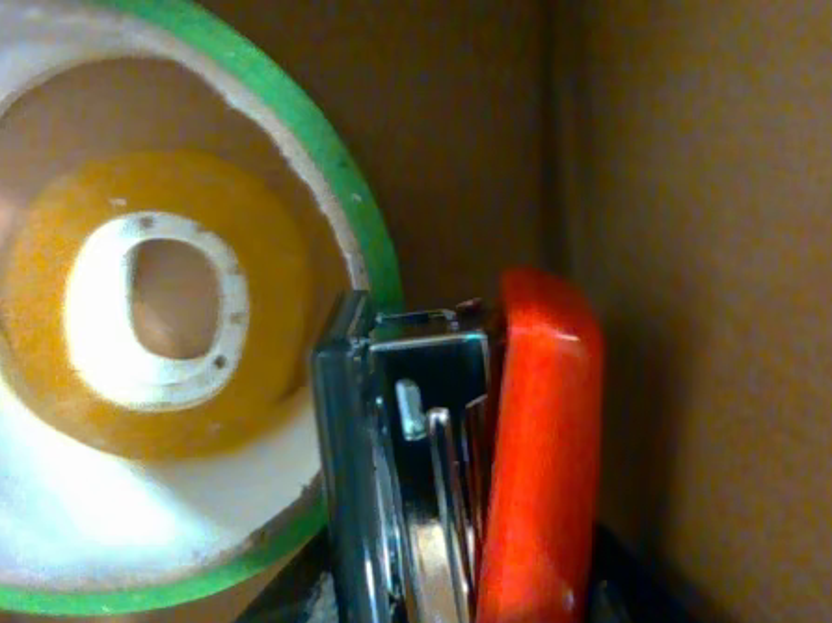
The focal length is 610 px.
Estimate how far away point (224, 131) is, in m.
0.110
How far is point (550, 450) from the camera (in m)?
0.068
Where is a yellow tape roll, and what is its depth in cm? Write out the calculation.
Position in the image: (185, 185)
Edge pixels: (0, 304), (308, 304)
Size in the image = 308 - 0 = 308 px
Actual size ≈ 5.7 cm
Depth = focal length × actual size / size in the image = 610 × 5.7 / 308 = 11.3 cm
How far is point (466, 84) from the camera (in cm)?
12.2
